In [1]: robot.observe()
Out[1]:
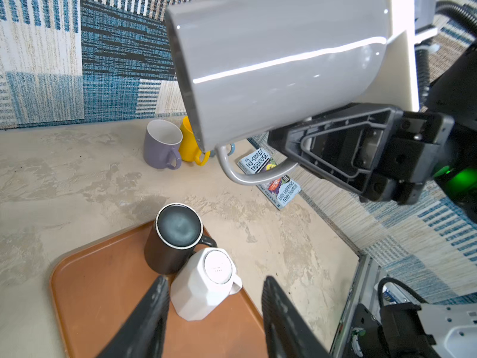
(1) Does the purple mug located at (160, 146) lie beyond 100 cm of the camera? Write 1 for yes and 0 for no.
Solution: 0
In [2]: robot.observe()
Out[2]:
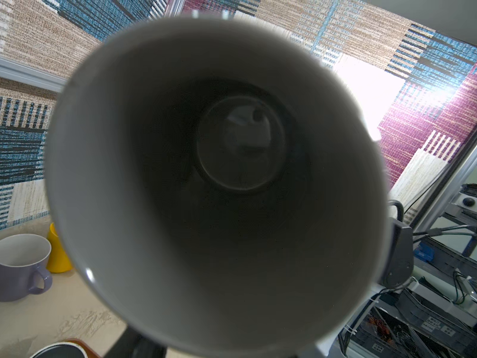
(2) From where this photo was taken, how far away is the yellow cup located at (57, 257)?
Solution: Its depth is about 41.9 cm.
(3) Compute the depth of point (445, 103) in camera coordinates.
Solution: Around 64.4 cm.
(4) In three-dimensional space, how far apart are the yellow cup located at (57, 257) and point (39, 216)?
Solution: ~24.9 cm
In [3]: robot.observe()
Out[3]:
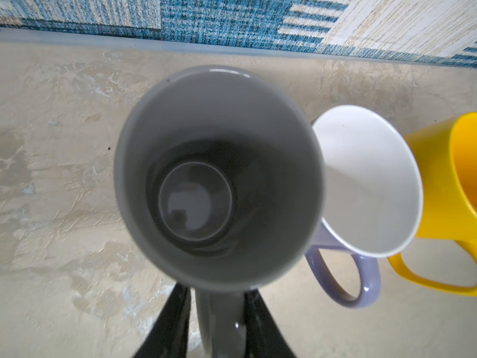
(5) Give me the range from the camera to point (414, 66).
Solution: It's about 31.9 cm away.
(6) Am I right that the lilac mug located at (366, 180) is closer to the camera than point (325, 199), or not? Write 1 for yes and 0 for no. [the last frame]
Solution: 0
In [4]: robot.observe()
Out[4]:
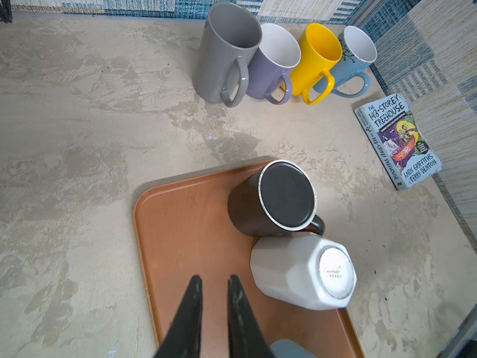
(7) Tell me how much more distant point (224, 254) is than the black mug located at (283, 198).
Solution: 5.1 cm, approximately.
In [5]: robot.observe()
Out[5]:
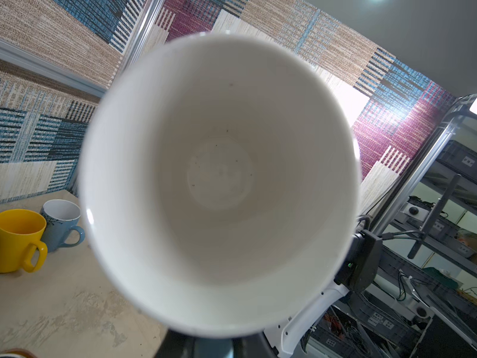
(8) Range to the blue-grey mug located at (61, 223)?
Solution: Estimated at 43.5 cm.
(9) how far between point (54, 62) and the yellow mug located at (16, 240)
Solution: It comes to 40.8 cm.
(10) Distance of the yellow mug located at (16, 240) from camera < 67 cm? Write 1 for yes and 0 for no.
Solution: 1
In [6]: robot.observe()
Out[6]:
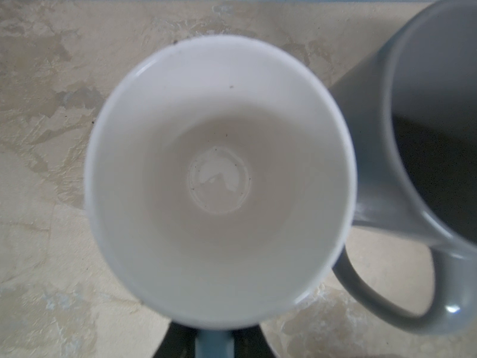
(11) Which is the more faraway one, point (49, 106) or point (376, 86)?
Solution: Farther: point (49, 106)
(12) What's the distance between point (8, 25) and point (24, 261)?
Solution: The distance is about 18.2 cm.
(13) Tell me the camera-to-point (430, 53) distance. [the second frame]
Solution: I'd estimate 62.3 cm.
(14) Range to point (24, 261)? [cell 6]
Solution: The depth is 13.6 cm.
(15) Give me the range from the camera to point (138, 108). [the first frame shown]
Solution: 58.7 cm or so.
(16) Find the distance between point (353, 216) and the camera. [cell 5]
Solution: Its depth is about 6.2 cm.
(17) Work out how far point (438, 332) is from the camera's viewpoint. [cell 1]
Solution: Looks like 35.0 cm.
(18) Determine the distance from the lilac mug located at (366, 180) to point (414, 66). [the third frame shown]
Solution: Around 27.3 cm.
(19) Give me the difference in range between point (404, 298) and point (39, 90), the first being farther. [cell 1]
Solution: Close to 22.3 cm.
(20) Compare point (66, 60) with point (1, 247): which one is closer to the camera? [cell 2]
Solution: point (1, 247)
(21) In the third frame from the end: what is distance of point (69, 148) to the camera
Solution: Approximately 24.6 cm.
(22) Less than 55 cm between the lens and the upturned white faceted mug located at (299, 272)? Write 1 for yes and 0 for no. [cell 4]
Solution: 1
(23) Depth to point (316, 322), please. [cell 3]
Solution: I'd say 19.6 cm.
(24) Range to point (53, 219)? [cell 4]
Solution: It's roughly 22.0 cm from the lens.
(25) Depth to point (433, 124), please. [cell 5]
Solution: 71.4 cm.
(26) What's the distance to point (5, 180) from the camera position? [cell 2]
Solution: Point (5, 180) sits about 43.4 cm away.
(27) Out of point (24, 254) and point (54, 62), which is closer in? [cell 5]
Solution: Point (24, 254) is the nearer one.
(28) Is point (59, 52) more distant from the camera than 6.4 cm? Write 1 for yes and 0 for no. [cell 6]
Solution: 1
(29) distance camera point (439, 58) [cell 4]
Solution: Its depth is about 53.6 cm.
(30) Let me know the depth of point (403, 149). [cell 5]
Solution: I'd estimate 72.3 cm.
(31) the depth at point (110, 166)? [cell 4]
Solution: The camera is 26.2 cm from point (110, 166).
